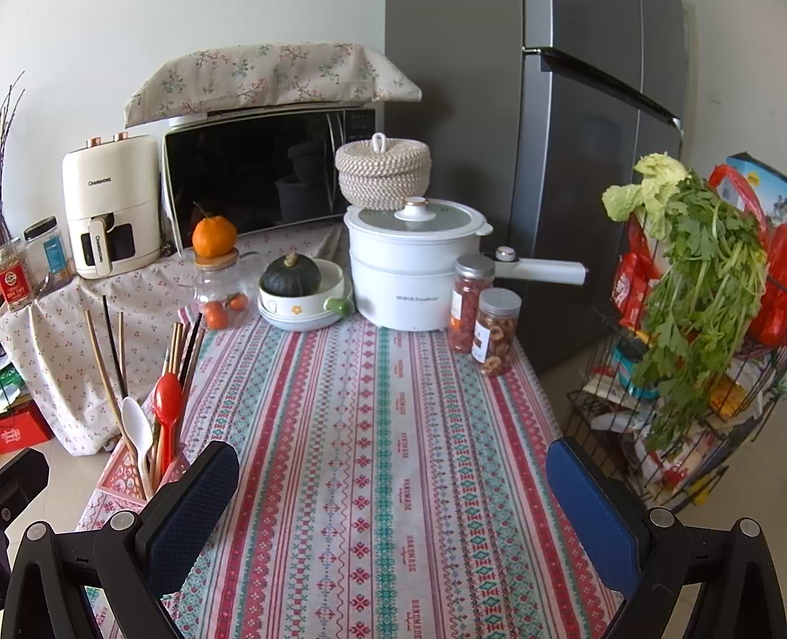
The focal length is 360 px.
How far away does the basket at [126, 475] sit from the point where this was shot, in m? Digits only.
0.266

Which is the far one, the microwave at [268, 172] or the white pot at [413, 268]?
microwave

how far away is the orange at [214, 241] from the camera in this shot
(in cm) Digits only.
55.9

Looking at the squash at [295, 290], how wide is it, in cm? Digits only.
10.6

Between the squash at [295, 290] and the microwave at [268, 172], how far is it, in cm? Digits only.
28.6

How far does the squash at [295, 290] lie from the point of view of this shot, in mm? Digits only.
587

